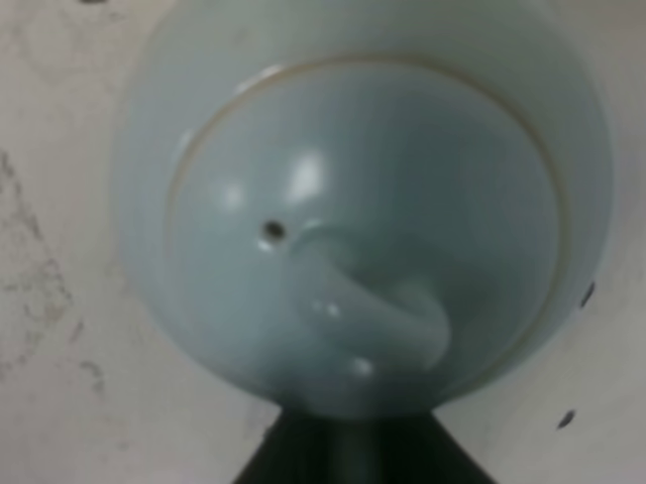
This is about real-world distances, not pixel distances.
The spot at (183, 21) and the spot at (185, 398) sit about 126 mm from each other.
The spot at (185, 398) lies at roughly 217 mm from the camera.
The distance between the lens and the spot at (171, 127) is 171 mm.
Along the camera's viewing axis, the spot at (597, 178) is 228 mm out.
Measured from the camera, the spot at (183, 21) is 162 mm away.
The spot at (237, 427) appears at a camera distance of 232 mm.
